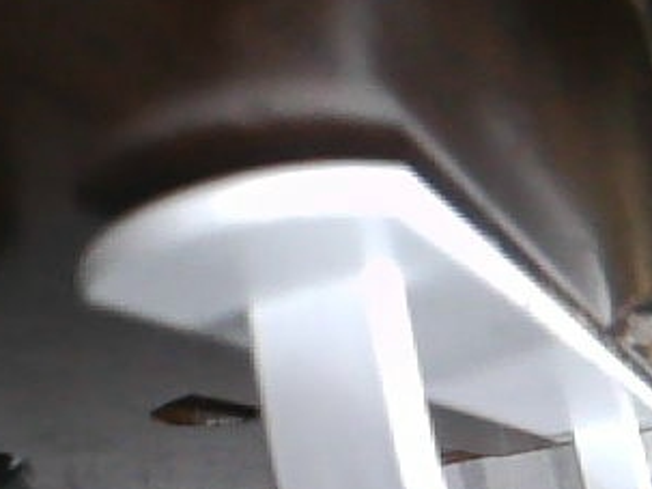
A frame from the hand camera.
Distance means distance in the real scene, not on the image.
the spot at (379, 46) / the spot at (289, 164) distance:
1.7 centimetres
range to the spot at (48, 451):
18.9 centimetres
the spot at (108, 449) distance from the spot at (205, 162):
13.1 centimetres
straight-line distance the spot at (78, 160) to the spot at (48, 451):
12.5 centimetres
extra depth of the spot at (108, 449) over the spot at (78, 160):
12.3 centimetres
